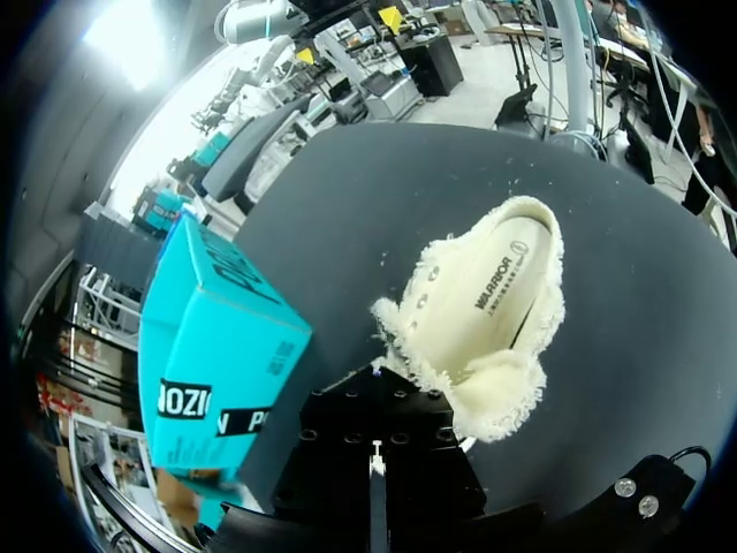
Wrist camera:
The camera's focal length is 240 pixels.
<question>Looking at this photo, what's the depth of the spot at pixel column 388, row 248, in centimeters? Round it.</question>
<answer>The depth is 29 cm.</answer>
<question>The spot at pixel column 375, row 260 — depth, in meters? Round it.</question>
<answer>Approximately 0.29 m.</answer>
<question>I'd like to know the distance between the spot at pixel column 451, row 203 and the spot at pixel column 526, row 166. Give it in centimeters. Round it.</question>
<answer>Approximately 12 cm.</answer>
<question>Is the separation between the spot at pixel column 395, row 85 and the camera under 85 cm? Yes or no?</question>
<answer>No.</answer>
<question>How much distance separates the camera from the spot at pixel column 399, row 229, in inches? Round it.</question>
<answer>That's 11 in.</answer>
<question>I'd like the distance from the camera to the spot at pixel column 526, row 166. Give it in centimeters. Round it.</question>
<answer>The camera is 24 cm from the spot at pixel column 526, row 166.</answer>
